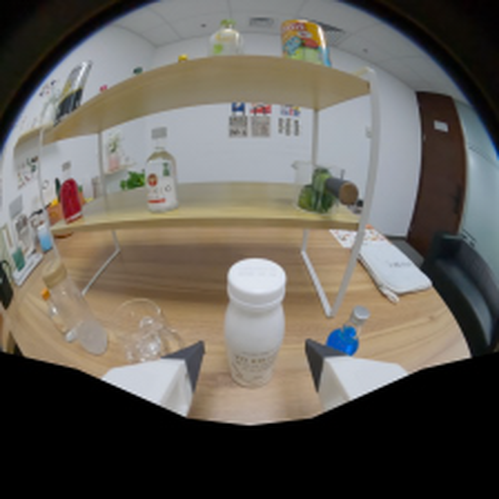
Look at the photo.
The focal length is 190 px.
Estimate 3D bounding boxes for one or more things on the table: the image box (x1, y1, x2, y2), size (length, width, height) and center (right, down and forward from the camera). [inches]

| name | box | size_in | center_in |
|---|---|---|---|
| white plastic bottle | [225, 258, 285, 388] | [1.7, 1.4, 6.0] | [0.1, 3.3, 6.2] |

